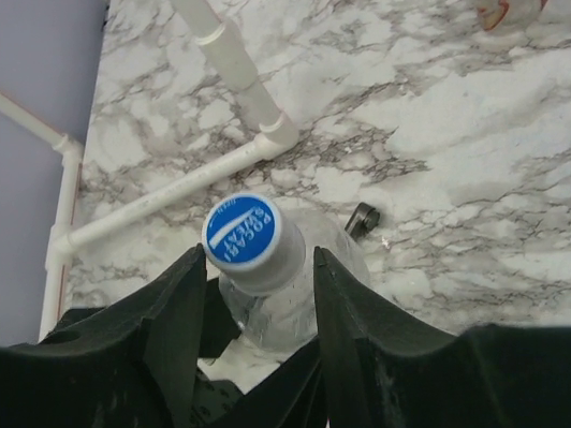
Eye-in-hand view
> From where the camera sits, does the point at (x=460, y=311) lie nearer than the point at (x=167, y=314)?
Nope
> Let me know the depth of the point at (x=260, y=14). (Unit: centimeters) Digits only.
55.8
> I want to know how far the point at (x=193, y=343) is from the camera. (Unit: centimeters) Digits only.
11.8
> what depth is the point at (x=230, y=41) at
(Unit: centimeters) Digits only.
36.9
